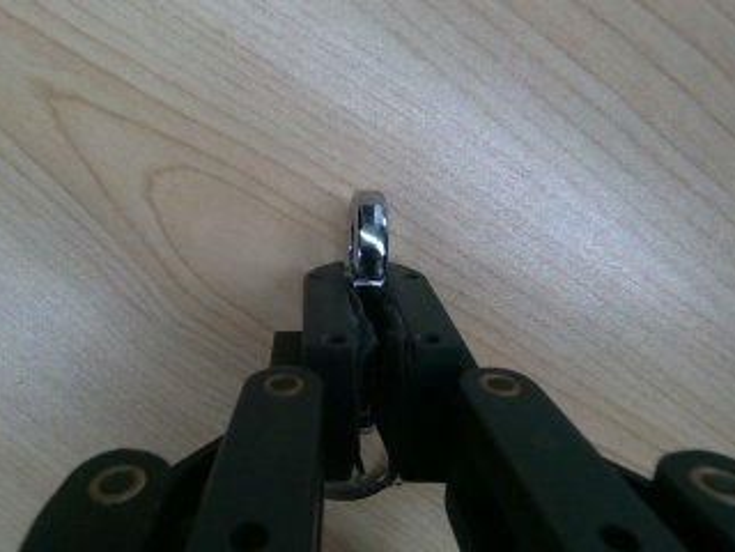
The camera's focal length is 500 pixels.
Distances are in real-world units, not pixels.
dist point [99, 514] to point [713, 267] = 12.9 cm
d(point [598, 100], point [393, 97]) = 4.5 cm
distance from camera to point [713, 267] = 12.0 cm
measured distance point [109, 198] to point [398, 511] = 9.6 cm
